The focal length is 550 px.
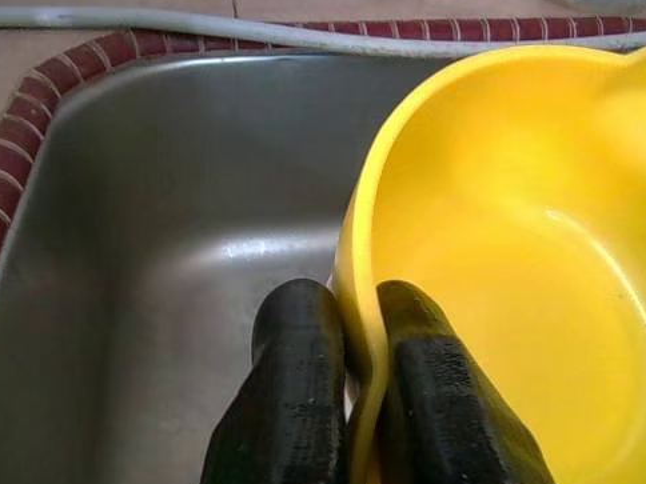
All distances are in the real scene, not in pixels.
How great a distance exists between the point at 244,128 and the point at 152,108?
0.190 feet

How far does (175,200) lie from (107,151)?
0.062 m

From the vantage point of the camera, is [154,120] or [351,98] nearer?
[154,120]

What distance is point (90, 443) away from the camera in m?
0.235

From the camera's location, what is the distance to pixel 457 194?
0.475 ft

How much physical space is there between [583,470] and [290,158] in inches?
10.21

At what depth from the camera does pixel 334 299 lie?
88mm

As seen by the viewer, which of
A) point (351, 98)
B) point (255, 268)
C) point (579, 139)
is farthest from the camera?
point (255, 268)

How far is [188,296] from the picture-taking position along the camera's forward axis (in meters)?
0.348

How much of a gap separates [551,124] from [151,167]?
22.8cm

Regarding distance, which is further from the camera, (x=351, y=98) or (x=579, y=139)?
(x=351, y=98)

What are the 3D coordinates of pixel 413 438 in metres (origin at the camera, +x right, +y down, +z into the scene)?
(0.010, 0.023, 0.062)

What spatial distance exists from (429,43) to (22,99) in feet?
0.706

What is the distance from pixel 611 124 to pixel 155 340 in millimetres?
265

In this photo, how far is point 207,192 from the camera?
34.3 centimetres

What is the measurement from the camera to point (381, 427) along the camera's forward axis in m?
0.074

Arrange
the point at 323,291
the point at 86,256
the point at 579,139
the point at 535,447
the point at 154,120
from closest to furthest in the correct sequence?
the point at 535,447
the point at 323,291
the point at 579,139
the point at 86,256
the point at 154,120

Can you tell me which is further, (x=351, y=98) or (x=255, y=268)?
(x=255, y=268)

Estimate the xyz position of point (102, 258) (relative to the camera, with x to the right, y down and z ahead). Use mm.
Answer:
(-117, 8, 281)

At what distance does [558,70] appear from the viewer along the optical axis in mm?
125

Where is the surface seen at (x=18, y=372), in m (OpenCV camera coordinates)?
(-0.099, 0.042, 0.168)

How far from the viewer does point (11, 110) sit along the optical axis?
229 millimetres

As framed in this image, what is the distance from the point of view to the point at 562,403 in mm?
137
